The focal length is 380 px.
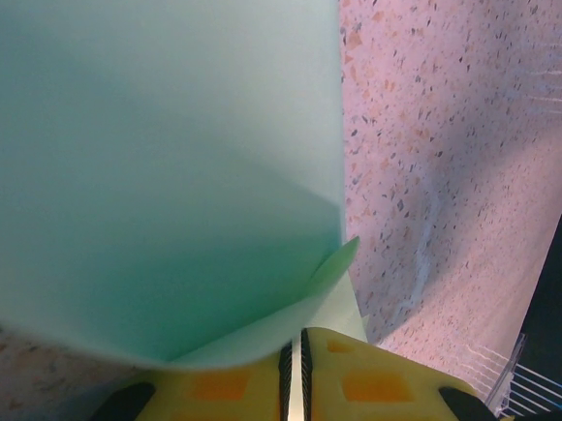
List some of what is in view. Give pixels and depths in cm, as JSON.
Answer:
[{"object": "speckled table", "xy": [446, 148], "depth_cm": 13.7}, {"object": "folded paper", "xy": [156, 167], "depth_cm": 5.7}]

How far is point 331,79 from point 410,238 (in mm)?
80

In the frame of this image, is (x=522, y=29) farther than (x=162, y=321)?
Yes

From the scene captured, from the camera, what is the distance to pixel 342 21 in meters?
0.077

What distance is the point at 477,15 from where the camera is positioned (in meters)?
0.122

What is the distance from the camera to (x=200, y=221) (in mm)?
66

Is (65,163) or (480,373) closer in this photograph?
(65,163)

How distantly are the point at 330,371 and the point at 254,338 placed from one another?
2.0cm

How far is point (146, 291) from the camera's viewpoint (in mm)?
63

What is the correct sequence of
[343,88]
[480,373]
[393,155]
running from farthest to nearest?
[480,373] > [393,155] > [343,88]

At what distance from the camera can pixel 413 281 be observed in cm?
15.4

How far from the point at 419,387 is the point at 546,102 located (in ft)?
0.799

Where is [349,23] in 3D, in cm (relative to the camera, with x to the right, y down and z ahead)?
(1.4, -4.0, 7.9)

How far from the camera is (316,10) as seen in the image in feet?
0.232

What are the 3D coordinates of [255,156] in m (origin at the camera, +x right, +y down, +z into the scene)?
(-0.005, -0.010, 0.071)

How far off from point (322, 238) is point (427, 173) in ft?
0.195

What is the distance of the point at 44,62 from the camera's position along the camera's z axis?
0.044 metres

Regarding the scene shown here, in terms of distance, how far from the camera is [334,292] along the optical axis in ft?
0.351
